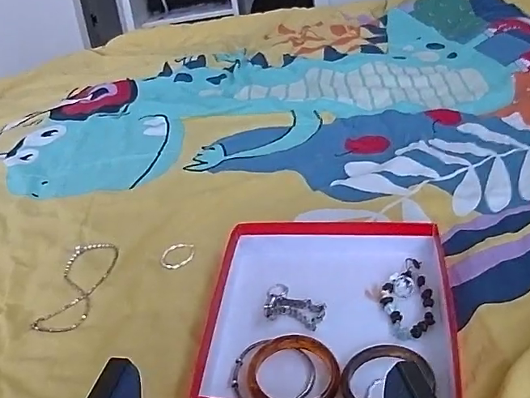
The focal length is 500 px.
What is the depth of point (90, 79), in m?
1.102
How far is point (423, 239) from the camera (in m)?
0.479
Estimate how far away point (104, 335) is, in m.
0.462
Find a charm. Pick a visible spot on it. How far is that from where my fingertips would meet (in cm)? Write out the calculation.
Where the fingertips would meet: pixel (266, 379), depth ~ 12.9 cm
Charm: pixel (294, 309), depth ~ 45.2 cm
Forward = object depth - fingertip depth = 45.2 - 12.9 = 32.3 cm
Right of the fingertips ~ 2.8 cm
Down from the fingertips ~ 2.5 cm
Straight-line distance = sqrt(forward**2 + right**2 + down**2) = sqrt(32.3**2 + 2.8**2 + 2.5**2) = 32.5 cm
